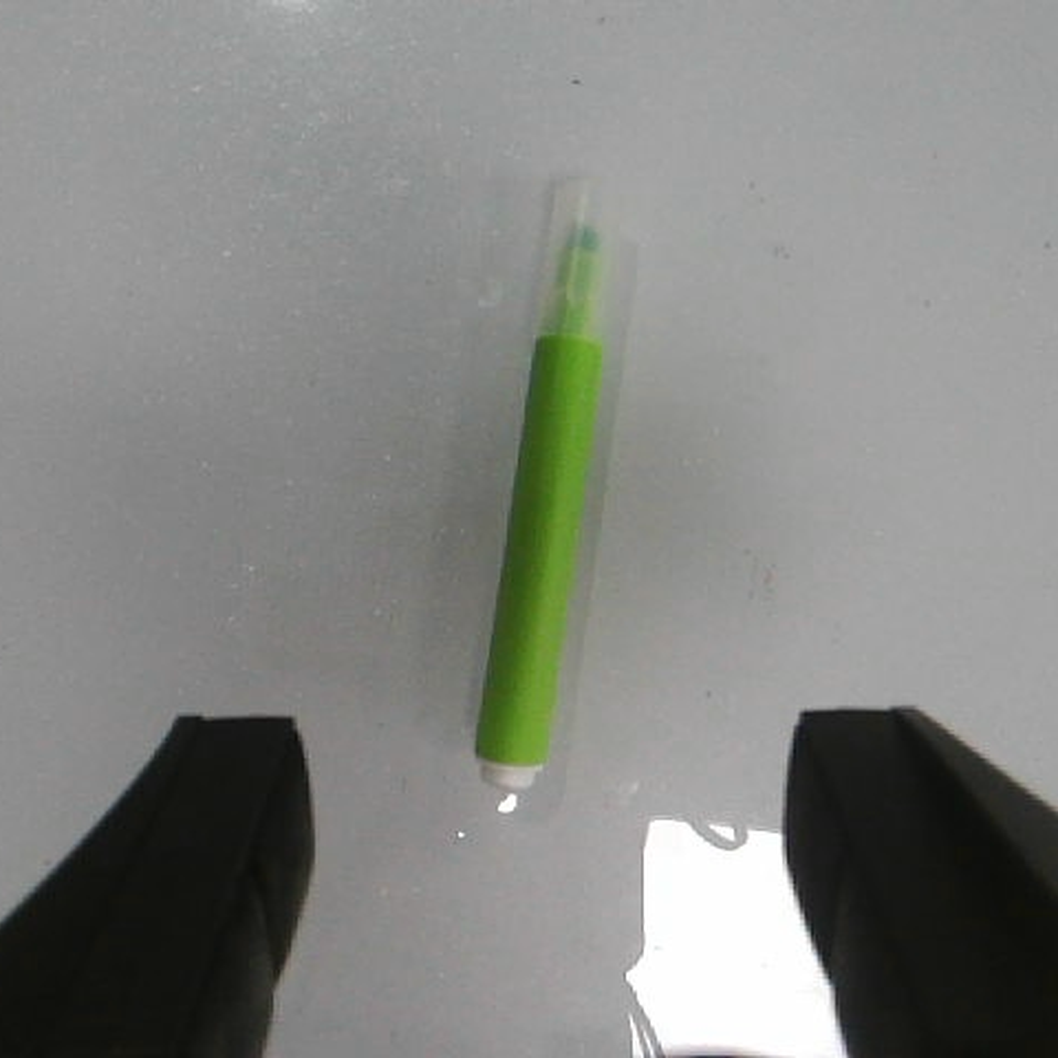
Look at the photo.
In the real world, the longest dimension of the green highlighter is about 13.2cm.
The width of the green highlighter is 1.6cm.
